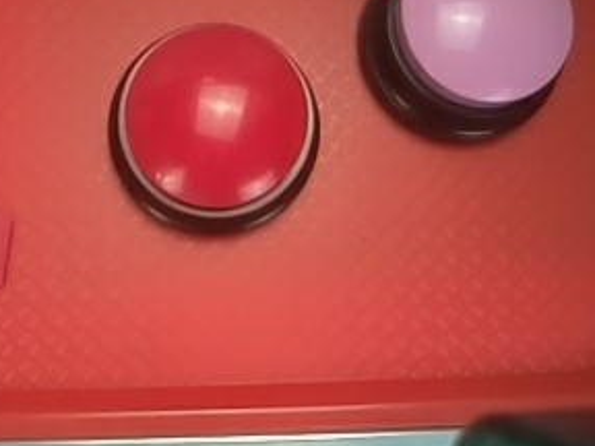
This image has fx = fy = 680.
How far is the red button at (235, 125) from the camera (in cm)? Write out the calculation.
Actual span ≈ 8.0 cm
Opposite edges: (114, 125), (317, 125)
Span in pixels = 317 - 114 = 203 px
Depth = focal length × actual span / span in pixels = 680 × 8.0 / 203 = 26.8 cm
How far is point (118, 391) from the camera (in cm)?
28.7
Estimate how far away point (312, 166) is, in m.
0.281
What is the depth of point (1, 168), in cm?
29.0
